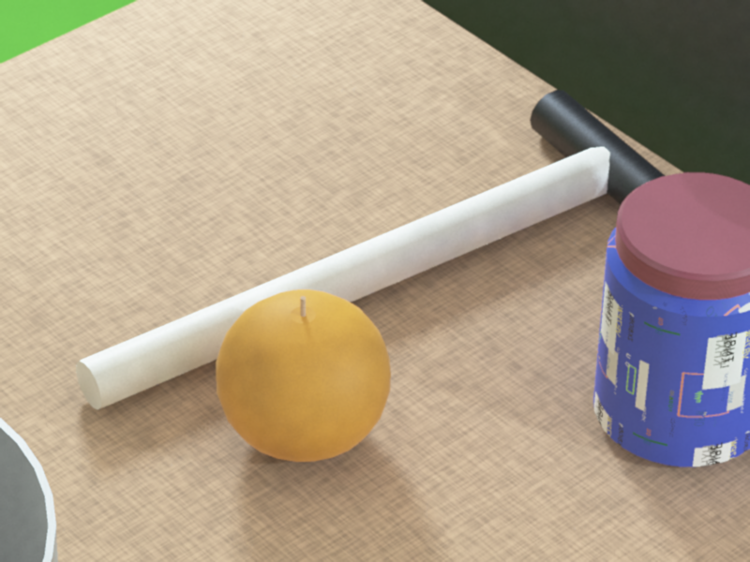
**Need depth of the hammer at 394,250 from the camera.
A) 1.36 meters B) 0.84 meters**
A

**For the log: distance between the hammer at 394,250 and pixel 237,429?
A) 0.15 meters B) 0.08 meters**
A

**Which sits closer to the camera, pixel 532,113 or the jar at 678,322, in this frame?
A) the jar at 678,322 B) pixel 532,113**
A

**How far into the scene is pixel 665,454, counting from the camera?
A) 0.67 meters B) 1.27 meters**
B

**From where this photo was taken, how far away is pixel 637,303?
A) 0.60 meters B) 1.23 meters C) 2.50 meters**
B

**Guess how far pixel 696,367 is from the lens.
A) 2.46 meters B) 1.23 meters C) 4.89 meters D) 0.62 meters**
B

**What's the range from the camera to pixel 271,298?
A) 0.89 meters B) 0.62 meters C) 0.44 meters D) 1.26 meters**
D

**Say how far pixel 637,303 is from the jar at 678,322. In m, please.**
0.02 meters.

